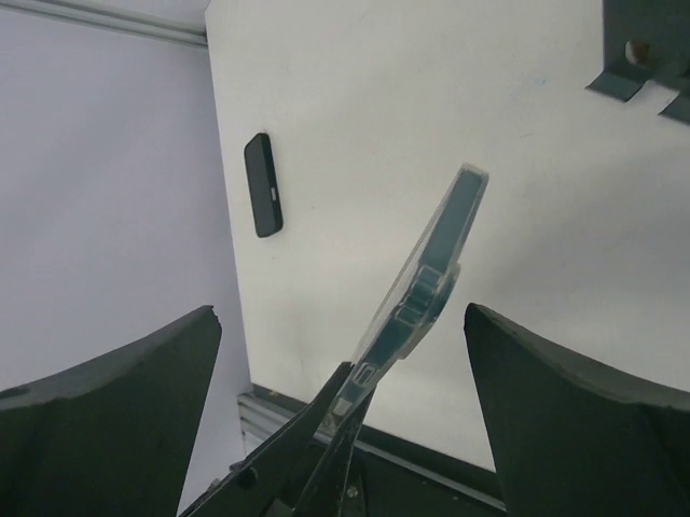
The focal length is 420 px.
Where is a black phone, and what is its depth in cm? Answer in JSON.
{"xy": [262, 182], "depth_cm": 63.0}
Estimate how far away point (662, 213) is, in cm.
24.0
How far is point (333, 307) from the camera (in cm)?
53.0
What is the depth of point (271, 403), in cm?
73.3
